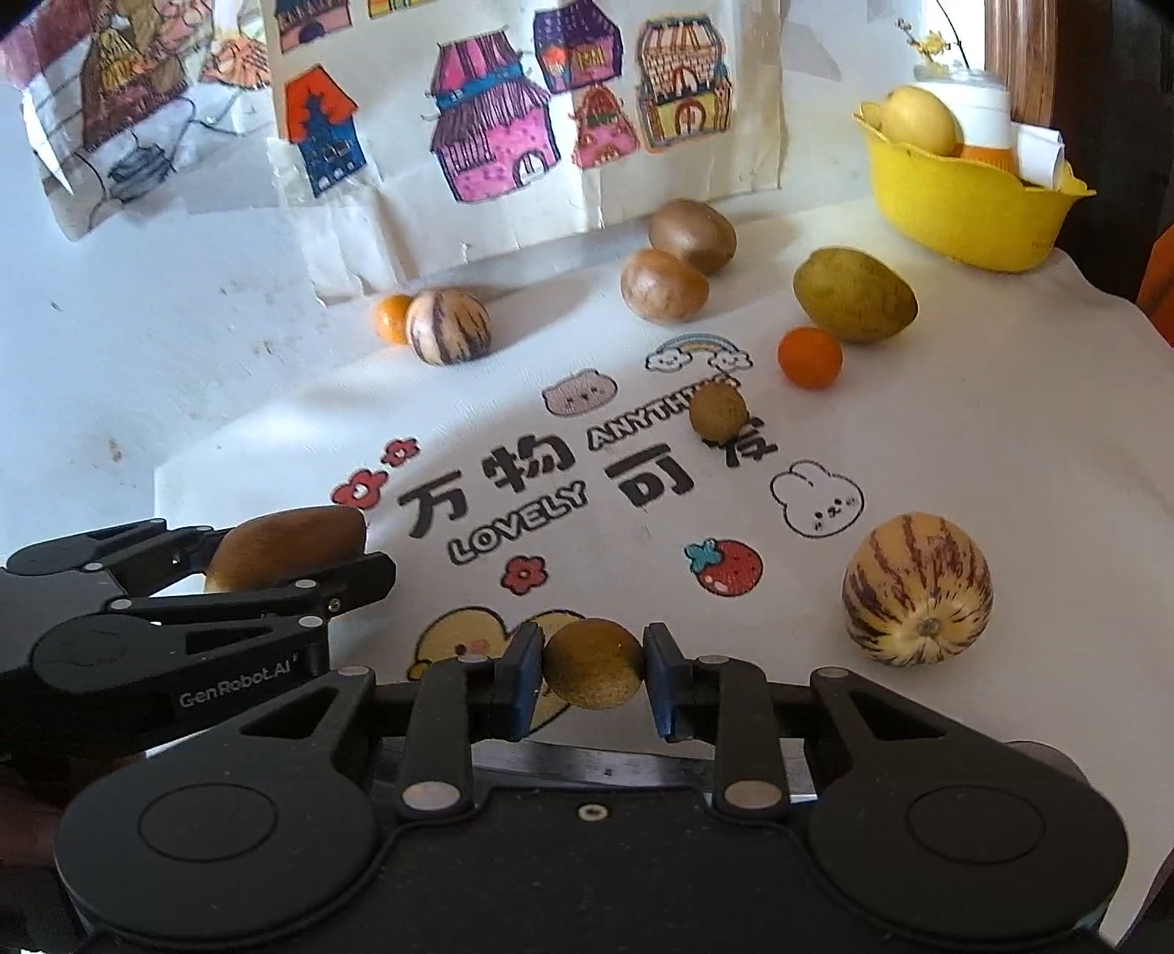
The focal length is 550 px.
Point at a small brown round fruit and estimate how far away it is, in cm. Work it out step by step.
Position in the image: (593, 664)
Endpoints: (592, 618), (592, 709)
Apparent size = 709 - 618 = 91 px
True size ≈ 2.3 cm
Distance from the camera = focal length * true size / apparent size = 550 * 2.3 / 91 = 13.9 cm
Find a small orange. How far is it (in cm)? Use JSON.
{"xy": [808, 352], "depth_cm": 25.5}
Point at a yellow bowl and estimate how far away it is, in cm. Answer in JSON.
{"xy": [968, 210], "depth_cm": 28.1}
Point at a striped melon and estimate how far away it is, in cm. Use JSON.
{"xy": [919, 594], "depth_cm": 14.3}
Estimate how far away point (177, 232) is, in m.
0.231
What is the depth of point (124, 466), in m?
0.302
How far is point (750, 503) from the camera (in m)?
0.228
